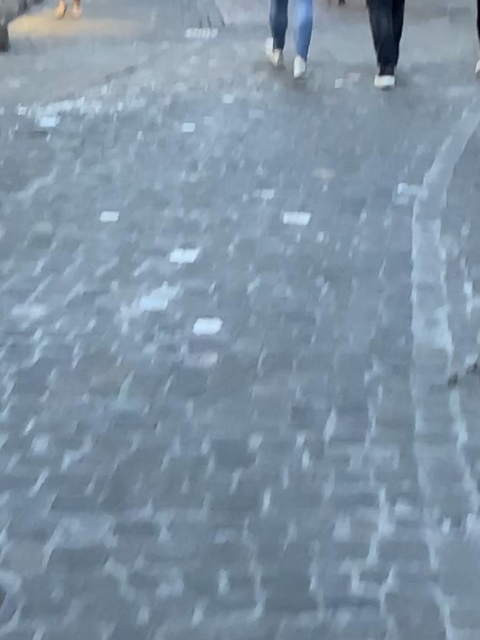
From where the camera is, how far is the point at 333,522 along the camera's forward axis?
8.00ft

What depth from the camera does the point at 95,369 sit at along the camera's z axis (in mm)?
3248

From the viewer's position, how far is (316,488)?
2587mm

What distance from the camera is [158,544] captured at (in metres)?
2.37

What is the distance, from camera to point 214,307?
12.3ft

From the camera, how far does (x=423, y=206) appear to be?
4.87 metres

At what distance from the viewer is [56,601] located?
7.18ft

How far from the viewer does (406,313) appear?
366cm
